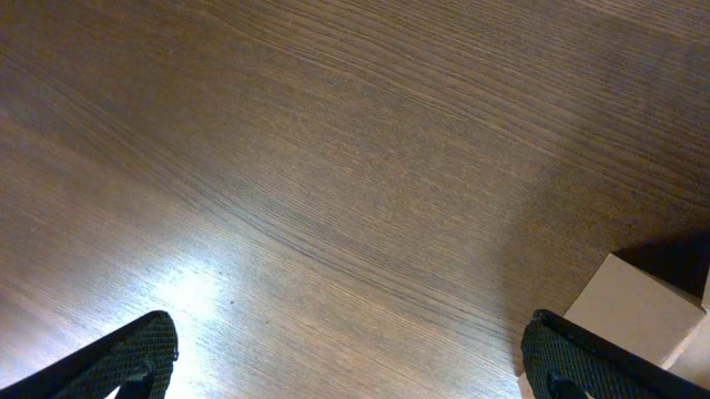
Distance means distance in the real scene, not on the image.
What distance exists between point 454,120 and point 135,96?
1.002 feet

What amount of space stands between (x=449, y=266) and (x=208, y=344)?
266 millimetres

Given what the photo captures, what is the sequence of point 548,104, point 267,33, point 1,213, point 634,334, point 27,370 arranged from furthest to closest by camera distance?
point 27,370 → point 1,213 → point 267,33 → point 548,104 → point 634,334

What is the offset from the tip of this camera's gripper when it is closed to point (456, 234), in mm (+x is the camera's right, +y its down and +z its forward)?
(85, -5, 208)

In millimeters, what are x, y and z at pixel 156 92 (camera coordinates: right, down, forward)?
(-194, -105, 346)

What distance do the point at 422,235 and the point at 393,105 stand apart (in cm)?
11.2

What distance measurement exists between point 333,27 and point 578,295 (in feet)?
0.97

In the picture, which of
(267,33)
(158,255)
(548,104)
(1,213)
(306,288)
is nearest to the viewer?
(548,104)

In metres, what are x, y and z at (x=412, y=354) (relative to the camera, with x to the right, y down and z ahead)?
(0.051, 0.141, 0.329)

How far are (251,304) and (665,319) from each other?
0.32m

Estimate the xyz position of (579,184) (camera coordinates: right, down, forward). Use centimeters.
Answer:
(17.2, -1.2, 27.6)

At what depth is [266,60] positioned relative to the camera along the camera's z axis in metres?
0.32

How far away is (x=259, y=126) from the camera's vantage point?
32.8cm

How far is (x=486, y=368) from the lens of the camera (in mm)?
315

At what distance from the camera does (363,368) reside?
1.125 ft

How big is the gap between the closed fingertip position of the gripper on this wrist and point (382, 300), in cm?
24.1

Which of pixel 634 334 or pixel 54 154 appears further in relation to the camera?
pixel 54 154

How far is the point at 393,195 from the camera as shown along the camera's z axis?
31.0cm

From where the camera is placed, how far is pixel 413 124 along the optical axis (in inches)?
11.69

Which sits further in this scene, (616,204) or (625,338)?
(616,204)

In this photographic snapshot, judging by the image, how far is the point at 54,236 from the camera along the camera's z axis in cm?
40.6

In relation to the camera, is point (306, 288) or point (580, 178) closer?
point (580, 178)

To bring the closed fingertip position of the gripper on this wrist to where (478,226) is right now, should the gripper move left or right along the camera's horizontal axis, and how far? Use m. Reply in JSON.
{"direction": "right", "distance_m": 0.102}

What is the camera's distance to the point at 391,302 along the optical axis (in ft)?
1.07

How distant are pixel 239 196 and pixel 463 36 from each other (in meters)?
0.24

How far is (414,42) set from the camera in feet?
0.94

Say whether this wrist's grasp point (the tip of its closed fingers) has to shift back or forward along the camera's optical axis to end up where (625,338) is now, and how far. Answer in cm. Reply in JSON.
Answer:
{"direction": "forward", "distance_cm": 12.1}
